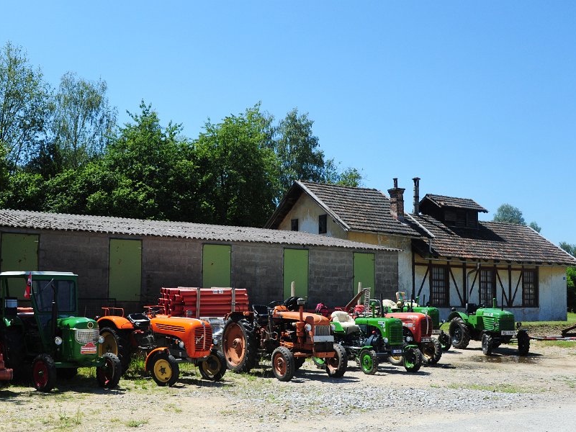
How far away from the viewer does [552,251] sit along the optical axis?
122ft

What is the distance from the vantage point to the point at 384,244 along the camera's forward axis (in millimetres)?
30667

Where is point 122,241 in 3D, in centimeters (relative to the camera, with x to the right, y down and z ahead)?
(-484, 75, 1927)

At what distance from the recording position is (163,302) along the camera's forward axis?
16.5 metres

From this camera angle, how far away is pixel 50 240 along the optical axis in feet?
59.3

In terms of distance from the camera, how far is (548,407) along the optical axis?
33.3 ft

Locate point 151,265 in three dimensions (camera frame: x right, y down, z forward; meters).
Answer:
(-4.09, 1.48, 19.72)

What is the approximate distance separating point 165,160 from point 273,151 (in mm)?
12816

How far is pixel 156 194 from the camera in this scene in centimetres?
3715

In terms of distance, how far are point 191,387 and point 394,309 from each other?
8848 mm

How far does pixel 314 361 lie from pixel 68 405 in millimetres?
6131

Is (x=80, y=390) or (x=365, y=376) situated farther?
(x=365, y=376)

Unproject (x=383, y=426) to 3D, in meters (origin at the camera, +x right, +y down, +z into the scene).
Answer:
(1.22, 2.69, 8.47)

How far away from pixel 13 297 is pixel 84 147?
1385 inches

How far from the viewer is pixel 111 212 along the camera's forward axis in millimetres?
35766

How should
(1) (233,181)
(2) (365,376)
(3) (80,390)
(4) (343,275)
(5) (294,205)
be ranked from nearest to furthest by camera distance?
(3) (80,390)
(2) (365,376)
(4) (343,275)
(5) (294,205)
(1) (233,181)

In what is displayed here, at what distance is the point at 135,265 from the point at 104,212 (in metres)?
17.2

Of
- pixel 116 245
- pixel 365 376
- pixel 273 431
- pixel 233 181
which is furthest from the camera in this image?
pixel 233 181

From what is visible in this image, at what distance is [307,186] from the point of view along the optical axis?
3227 cm

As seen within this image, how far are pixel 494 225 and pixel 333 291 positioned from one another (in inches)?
685

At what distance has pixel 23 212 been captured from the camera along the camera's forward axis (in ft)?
68.7

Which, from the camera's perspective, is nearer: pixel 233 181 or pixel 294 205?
pixel 294 205
